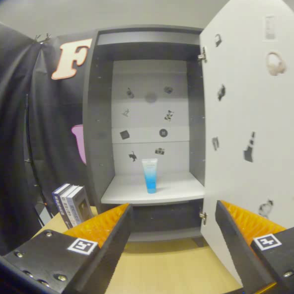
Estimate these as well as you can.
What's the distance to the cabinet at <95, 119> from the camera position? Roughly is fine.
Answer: 474mm
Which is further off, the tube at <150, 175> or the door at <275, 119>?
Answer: the tube
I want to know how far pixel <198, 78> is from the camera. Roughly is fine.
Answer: 530mm
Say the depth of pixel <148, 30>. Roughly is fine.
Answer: 392mm
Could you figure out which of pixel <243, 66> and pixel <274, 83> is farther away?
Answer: pixel <243, 66>
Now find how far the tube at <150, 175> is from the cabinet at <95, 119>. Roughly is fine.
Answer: 265mm
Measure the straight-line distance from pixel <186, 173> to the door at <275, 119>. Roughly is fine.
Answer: 553mm
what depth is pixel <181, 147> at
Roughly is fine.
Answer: 722mm
